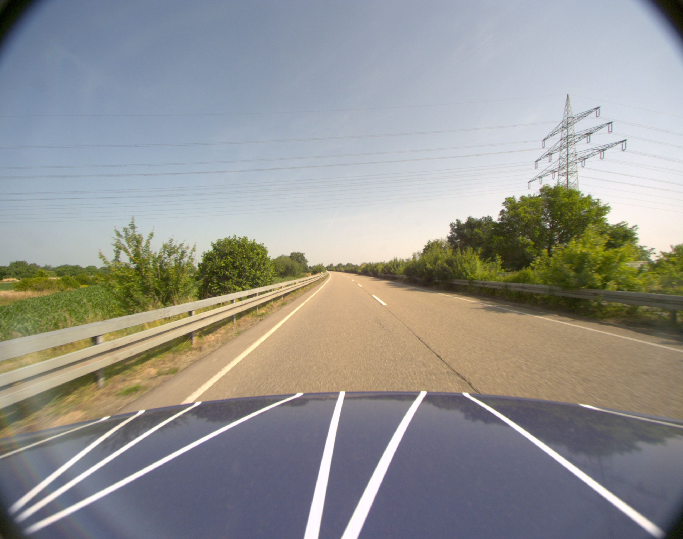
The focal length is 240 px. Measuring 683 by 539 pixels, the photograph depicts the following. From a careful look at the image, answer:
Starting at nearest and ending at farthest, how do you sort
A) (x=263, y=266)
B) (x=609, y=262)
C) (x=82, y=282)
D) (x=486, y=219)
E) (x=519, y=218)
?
(x=609, y=262), (x=263, y=266), (x=519, y=218), (x=82, y=282), (x=486, y=219)

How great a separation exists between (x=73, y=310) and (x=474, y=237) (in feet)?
224

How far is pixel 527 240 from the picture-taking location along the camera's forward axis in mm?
41499

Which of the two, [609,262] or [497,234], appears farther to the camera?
[497,234]

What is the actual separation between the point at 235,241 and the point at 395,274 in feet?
68.6

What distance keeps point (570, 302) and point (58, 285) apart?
178ft

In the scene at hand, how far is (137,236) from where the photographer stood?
8.72 metres

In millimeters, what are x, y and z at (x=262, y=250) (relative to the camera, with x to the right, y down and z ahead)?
(-4876, -1296, 14599)

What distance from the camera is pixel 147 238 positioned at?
9181 mm

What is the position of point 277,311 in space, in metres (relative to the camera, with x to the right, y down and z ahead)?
(-2.85, 1.71, 10.53)

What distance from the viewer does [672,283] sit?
5419mm

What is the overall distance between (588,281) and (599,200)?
4817 cm

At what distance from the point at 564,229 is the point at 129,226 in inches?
2274

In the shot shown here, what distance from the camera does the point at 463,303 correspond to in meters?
10.3

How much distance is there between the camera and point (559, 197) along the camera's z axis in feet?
141

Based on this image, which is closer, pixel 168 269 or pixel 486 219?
pixel 168 269

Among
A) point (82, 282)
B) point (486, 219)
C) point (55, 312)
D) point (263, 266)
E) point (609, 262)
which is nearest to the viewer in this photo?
point (609, 262)

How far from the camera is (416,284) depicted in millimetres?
21876

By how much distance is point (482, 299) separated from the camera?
1182cm

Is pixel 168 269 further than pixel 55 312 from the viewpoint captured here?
No

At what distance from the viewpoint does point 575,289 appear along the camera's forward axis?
7.00m

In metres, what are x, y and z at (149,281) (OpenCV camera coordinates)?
(-7.30, 0.34, 9.03)

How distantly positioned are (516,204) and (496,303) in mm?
49160
